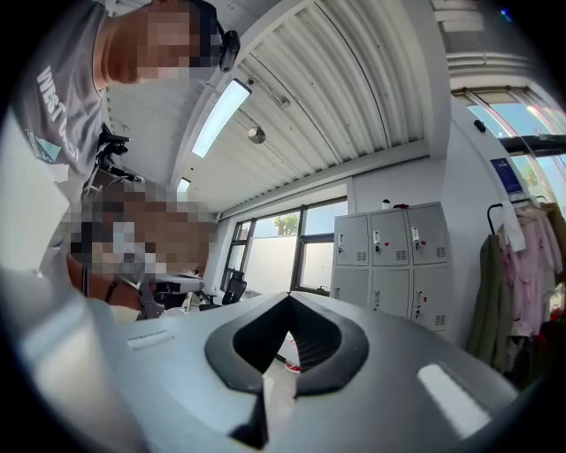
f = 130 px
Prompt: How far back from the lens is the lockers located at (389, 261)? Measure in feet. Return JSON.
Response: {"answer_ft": 2.6}

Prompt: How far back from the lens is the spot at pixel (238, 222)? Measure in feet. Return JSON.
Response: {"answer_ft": 15.0}

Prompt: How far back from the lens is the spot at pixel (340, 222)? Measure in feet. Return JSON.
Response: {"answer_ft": 3.8}

